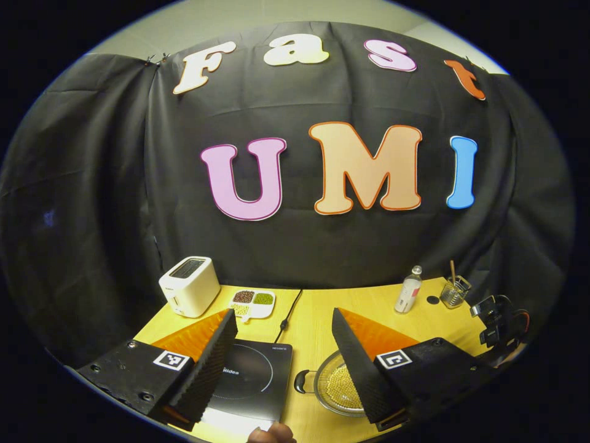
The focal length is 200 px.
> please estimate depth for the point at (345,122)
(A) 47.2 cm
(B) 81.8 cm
A
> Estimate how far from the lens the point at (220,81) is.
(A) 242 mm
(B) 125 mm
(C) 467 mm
C
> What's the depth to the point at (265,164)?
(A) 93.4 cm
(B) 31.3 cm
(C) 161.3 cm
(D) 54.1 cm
D
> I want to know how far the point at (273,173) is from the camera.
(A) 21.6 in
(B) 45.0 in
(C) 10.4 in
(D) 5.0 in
A
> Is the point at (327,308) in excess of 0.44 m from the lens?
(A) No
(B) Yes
B
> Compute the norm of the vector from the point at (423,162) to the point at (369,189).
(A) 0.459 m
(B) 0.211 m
B
